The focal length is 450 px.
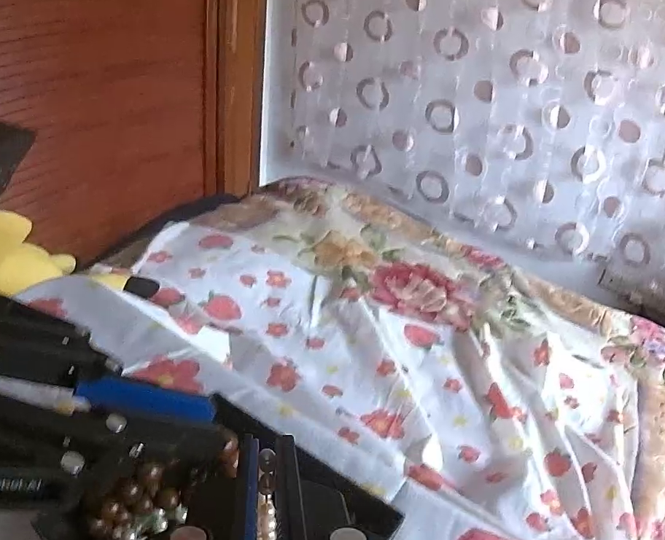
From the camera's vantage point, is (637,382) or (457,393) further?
(637,382)

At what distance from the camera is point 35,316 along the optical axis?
0.556 ft

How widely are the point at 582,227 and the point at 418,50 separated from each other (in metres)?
0.986

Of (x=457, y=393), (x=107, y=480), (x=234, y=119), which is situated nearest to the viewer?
(x=107, y=480)

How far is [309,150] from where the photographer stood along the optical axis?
219.6cm

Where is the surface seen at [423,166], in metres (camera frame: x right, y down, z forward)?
(0.410, -0.466, 1.951)

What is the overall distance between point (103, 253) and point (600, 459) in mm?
1140

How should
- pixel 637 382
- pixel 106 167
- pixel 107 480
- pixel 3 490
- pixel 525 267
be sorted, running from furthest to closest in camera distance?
pixel 525 267 > pixel 106 167 > pixel 637 382 > pixel 107 480 > pixel 3 490

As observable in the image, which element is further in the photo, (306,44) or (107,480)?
(306,44)

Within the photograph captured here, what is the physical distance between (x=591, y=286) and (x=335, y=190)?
122.2 cm

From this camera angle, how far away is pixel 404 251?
1166 mm

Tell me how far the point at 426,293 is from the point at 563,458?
19.50 inches

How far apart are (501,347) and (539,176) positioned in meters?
1.138

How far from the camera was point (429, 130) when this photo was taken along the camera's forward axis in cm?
186.9

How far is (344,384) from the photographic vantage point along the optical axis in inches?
28.01

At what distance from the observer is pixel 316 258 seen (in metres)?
1.057

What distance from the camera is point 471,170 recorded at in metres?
1.846

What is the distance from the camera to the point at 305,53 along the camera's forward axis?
6.532 feet

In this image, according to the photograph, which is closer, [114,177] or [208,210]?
[114,177]

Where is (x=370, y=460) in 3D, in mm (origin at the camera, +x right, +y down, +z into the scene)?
(28, 124, 278)

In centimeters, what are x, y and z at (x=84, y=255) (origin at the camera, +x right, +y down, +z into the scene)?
(-58.5, -5.1, 95.7)

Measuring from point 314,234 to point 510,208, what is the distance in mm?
1082

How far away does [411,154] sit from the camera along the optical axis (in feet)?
6.427
